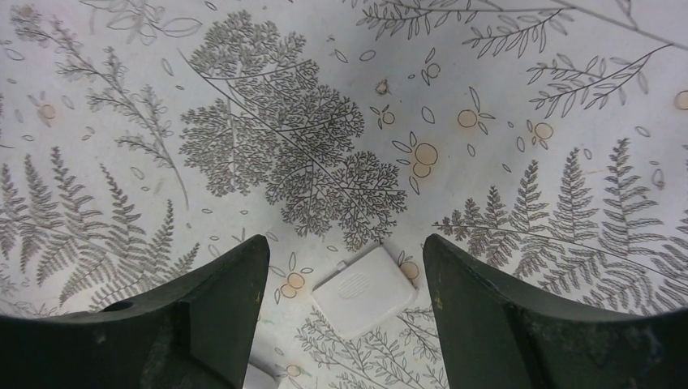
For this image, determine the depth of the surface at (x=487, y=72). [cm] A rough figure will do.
15 centimeters.
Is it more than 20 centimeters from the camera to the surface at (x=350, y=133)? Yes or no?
No.
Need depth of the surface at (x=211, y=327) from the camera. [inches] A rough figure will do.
3 inches.
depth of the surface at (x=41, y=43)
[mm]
179 millimeters.
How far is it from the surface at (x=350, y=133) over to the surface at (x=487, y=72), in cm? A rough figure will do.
7 centimeters.
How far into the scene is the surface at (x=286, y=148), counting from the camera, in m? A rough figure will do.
0.17 meters.
